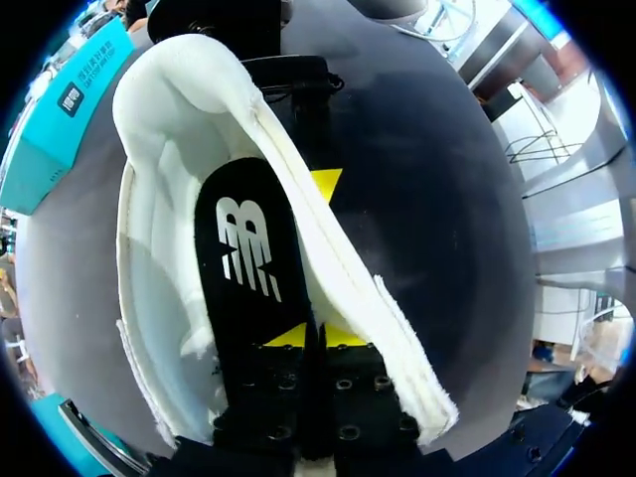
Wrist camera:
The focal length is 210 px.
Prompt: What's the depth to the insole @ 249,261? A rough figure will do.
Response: ~0.11 m

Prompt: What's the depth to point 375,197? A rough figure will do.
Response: ~0.16 m

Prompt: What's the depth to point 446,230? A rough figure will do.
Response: ~0.16 m

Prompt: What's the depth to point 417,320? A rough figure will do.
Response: ~0.15 m

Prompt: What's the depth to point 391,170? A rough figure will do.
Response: ~0.16 m

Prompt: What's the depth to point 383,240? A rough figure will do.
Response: ~0.15 m

